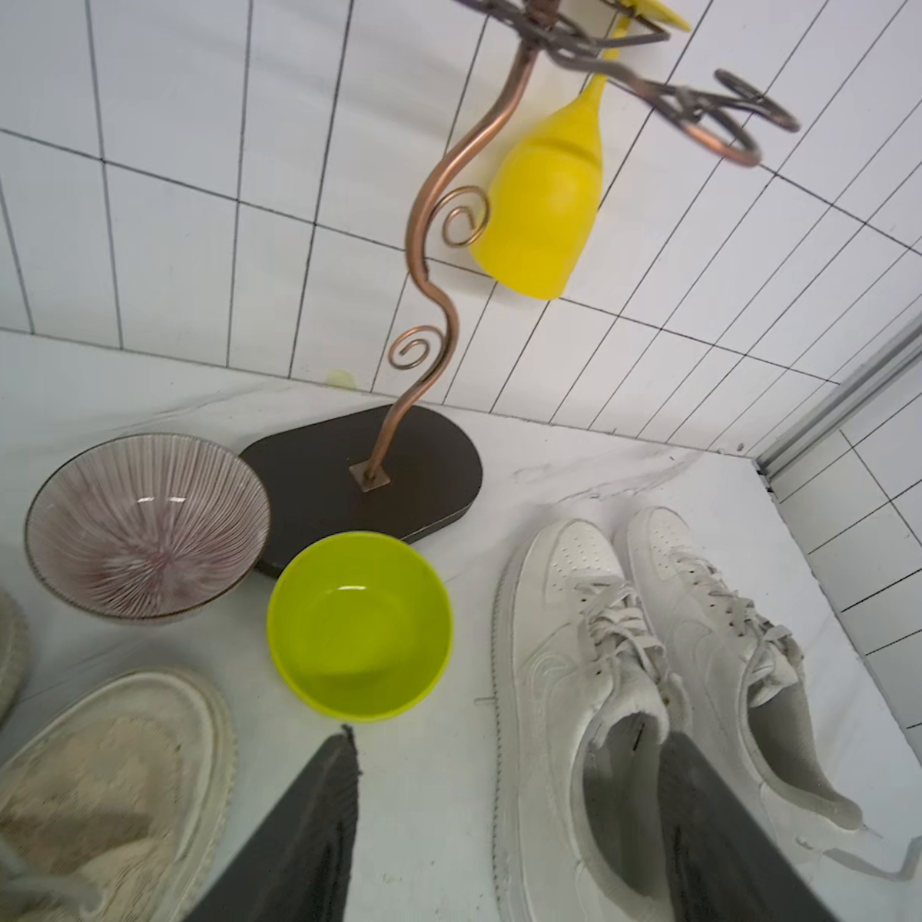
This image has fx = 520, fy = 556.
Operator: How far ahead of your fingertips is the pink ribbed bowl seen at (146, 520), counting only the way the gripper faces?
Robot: Estimated 20.4cm.
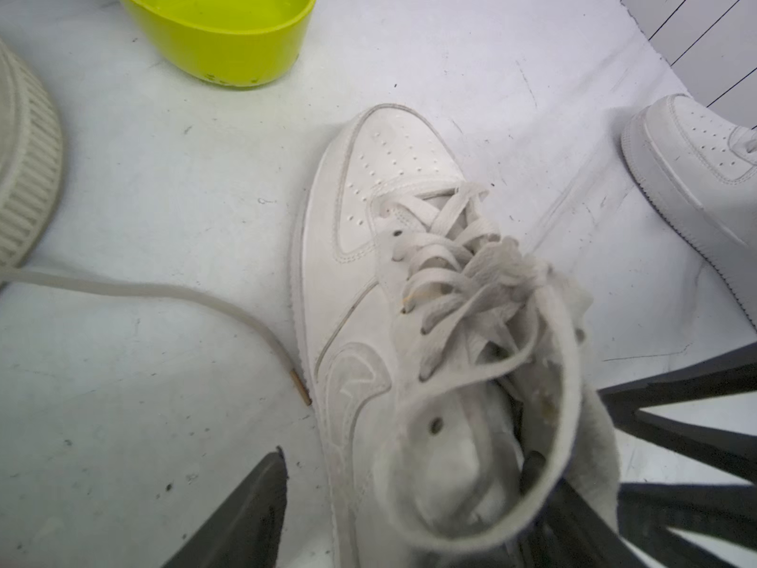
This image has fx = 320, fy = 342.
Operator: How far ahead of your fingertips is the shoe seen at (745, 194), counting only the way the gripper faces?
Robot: Estimated 19.7cm.
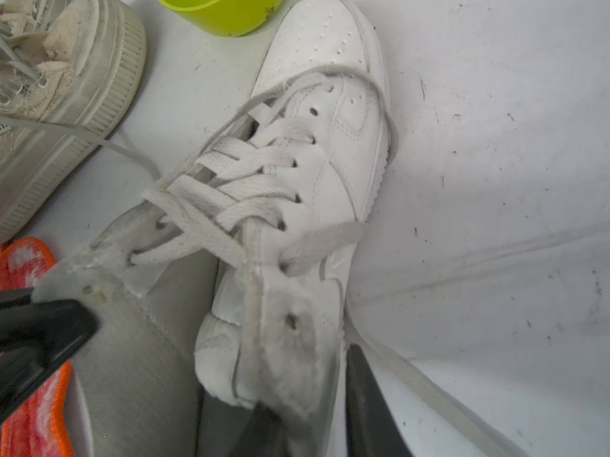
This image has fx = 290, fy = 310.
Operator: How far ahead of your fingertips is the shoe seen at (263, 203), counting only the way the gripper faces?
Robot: Estimated 2.8cm.
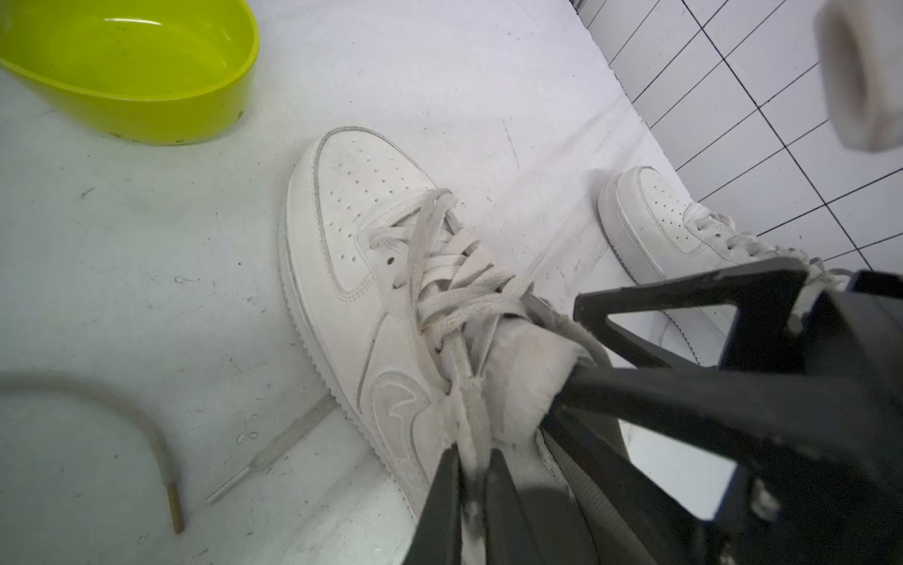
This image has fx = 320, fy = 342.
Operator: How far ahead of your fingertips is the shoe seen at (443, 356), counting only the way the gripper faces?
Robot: Estimated 2.1cm.
